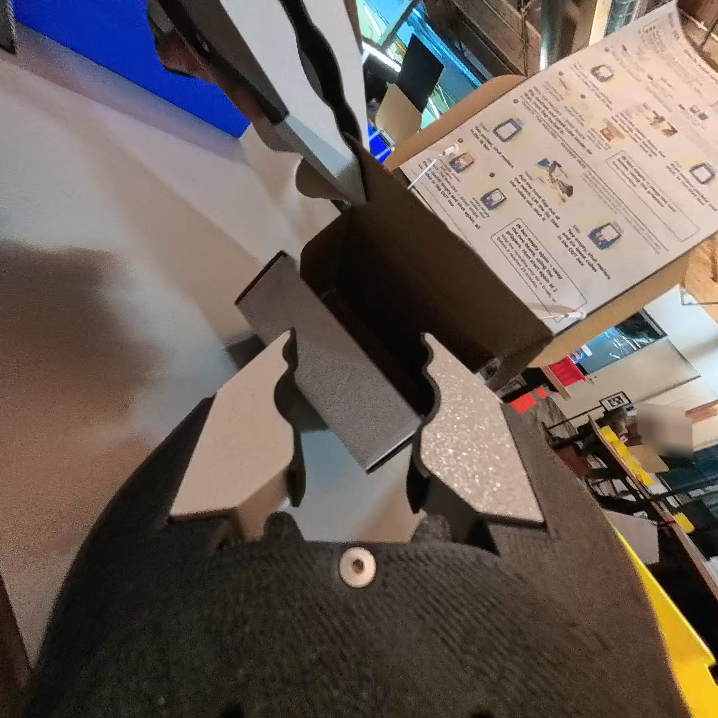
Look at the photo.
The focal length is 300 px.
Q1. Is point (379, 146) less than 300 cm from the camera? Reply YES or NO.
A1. YES

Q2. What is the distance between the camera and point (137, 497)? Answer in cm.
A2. 6.4 cm

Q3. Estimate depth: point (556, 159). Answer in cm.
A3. 36.4 cm

